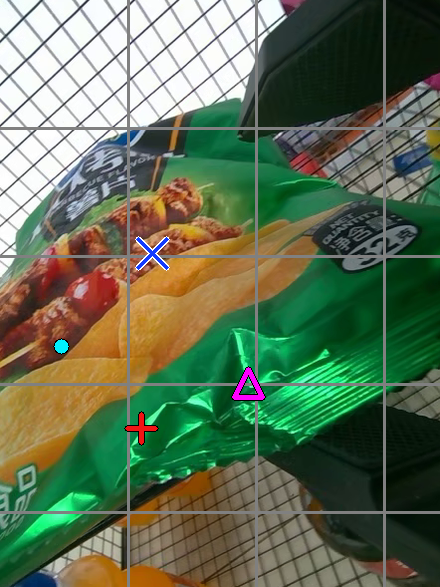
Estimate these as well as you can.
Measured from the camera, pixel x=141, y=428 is 65 millimeters away.
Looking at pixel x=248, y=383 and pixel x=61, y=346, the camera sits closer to pixel x=248, y=383.
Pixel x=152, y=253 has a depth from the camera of 106 millimeters.
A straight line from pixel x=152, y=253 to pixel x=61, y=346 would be 34 millimeters long.
